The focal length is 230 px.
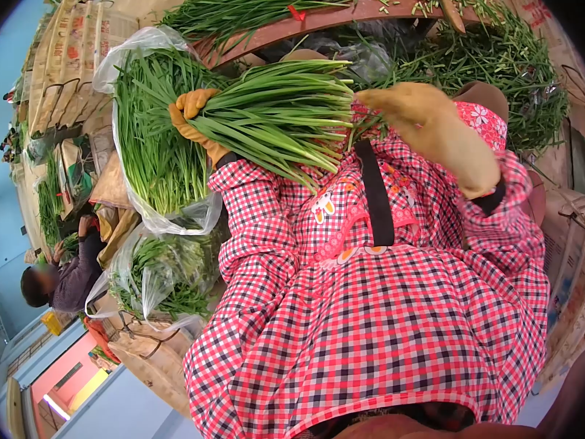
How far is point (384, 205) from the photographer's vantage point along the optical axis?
30.2 cm

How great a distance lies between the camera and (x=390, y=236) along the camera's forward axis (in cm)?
29.3

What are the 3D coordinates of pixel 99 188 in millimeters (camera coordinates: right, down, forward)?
(-1020, -176, 856)

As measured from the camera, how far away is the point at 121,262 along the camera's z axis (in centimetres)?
65.2

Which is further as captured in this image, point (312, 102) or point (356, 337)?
point (312, 102)

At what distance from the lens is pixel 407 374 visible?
0.335 ft

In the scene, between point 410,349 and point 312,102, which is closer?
point 410,349

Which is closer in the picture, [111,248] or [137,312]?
[137,312]

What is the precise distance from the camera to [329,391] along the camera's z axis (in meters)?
0.12

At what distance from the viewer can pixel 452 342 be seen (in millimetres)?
107

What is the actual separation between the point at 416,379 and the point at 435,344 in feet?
0.09

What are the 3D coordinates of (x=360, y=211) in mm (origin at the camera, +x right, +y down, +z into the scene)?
(87, -11, 279)

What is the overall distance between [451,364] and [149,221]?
26.01 inches

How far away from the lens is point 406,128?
0.21m

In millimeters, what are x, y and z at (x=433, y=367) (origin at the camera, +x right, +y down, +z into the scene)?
(90, 91, 97)

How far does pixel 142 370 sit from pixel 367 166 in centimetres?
130.2

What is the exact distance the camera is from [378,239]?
29.5 cm

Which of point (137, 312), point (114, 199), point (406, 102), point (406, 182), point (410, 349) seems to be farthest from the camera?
point (114, 199)

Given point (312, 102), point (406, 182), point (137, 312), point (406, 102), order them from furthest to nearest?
point (137, 312) > point (406, 182) > point (312, 102) > point (406, 102)

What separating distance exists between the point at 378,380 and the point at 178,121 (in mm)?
415

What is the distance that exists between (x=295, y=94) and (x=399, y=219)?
225 mm

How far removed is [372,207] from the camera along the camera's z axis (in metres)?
0.31

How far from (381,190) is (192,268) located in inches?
21.01
